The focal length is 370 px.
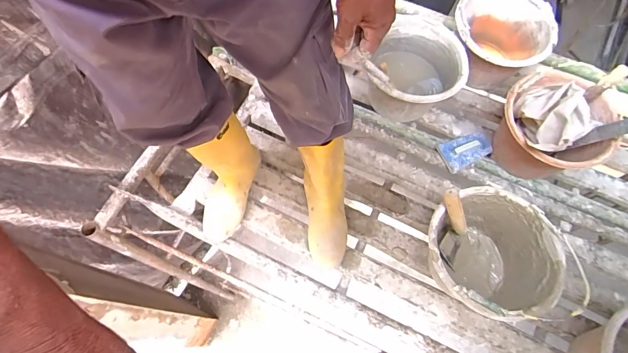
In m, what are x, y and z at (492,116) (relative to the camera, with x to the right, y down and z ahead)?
(0.550, -0.186, 1.146)

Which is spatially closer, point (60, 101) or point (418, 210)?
point (418, 210)

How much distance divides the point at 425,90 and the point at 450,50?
122 millimetres

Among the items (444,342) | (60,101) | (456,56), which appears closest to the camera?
(444,342)

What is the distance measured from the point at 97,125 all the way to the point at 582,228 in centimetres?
153.1

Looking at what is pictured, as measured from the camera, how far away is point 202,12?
0.468 m

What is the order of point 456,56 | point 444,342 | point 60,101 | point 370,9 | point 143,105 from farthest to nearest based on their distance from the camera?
point 60,101
point 456,56
point 444,342
point 143,105
point 370,9

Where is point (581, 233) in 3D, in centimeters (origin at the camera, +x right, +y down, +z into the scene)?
(73.5, 15.7, 102.1)

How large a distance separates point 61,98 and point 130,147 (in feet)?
1.195

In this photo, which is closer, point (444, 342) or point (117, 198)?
point (444, 342)

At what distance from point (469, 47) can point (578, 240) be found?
1.957 feet

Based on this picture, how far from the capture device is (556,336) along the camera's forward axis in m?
0.927

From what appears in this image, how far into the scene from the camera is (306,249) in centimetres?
97.8

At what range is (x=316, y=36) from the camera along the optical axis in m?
0.549

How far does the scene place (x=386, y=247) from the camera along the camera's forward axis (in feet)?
3.241

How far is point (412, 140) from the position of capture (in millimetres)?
1122

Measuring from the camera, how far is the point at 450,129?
113.1cm

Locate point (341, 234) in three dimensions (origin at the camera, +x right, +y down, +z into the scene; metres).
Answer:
(0.073, 0.150, 0.966)

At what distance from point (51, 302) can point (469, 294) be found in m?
0.720

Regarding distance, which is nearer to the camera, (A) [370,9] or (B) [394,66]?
(A) [370,9]

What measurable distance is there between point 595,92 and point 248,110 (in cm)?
94.4

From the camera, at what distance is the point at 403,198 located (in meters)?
1.047

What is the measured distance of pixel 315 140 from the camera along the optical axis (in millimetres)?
697
